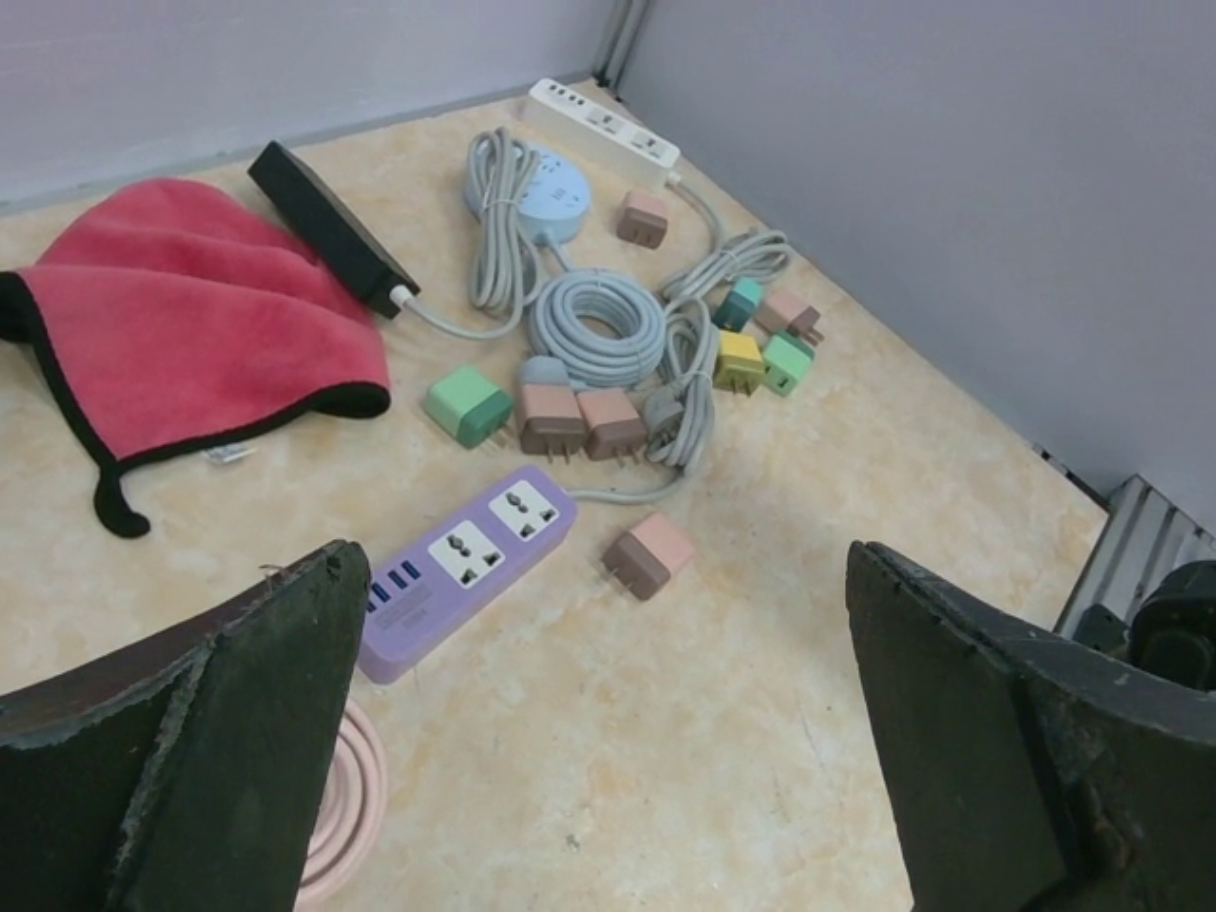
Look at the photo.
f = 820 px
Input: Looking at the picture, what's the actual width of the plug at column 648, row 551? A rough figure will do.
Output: 51 mm.
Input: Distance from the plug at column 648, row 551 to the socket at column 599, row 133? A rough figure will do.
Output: 470 mm.
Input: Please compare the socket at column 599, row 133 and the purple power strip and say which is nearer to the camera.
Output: The purple power strip.
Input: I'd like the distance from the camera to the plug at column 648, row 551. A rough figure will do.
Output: 521 mm.
